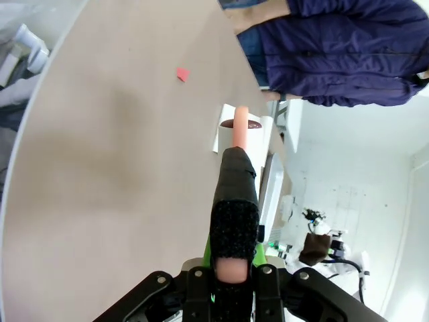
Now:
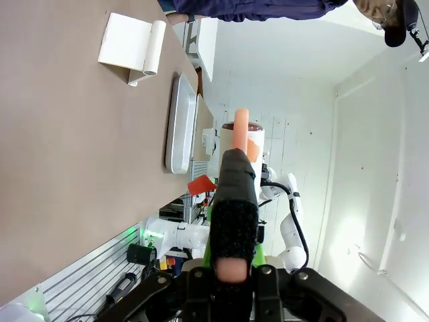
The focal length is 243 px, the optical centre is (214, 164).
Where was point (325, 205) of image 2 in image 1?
[391, 280]
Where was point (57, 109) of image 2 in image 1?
[177, 194]
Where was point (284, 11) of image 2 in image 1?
[372, 95]
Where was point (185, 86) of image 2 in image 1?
[275, 162]
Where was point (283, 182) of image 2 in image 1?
[356, 260]
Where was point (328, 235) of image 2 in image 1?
[389, 311]
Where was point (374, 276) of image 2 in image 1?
out of view
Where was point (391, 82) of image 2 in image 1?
out of view
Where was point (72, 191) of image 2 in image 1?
[177, 262]
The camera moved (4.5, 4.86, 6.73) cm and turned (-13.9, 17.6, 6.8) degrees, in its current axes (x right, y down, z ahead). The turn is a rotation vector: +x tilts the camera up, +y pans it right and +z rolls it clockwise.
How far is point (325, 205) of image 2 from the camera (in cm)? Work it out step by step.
In image 1: (391, 280)
Lens distortion: too large to triangulate
Depth: about 406.5 cm
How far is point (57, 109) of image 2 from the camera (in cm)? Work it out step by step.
In image 1: (177, 194)
Lens distortion: too large to triangulate
Depth: about 27.9 cm
